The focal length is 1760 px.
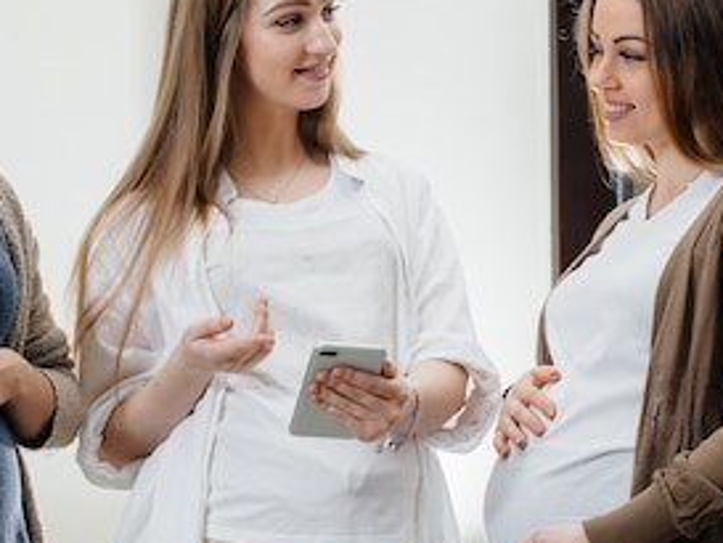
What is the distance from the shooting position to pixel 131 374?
2.01 meters

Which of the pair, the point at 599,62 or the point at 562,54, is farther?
the point at 562,54

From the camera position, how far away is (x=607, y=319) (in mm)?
1959

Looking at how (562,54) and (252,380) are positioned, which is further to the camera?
(562,54)

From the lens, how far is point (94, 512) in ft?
12.5

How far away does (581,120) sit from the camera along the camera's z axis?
416 cm

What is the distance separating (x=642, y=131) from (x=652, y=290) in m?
0.20

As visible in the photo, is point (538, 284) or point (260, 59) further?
point (538, 284)

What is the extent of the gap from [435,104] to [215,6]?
211 centimetres

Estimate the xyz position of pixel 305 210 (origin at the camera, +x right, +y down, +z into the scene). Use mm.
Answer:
(-63, -69, 1991)

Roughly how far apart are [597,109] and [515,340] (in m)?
2.09

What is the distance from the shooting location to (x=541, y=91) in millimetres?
4184

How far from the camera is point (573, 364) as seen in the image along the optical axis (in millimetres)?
2011

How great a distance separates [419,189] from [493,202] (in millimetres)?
2069

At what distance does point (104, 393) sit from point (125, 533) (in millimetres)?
176

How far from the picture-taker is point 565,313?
80.1 inches

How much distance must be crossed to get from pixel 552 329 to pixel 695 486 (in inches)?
14.7

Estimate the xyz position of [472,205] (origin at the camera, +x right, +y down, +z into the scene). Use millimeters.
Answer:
(258, -153, 4088)

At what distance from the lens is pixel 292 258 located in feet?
6.40

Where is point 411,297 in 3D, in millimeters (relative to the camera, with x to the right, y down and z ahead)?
(58, 30, 2021)

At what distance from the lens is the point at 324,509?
6.13ft
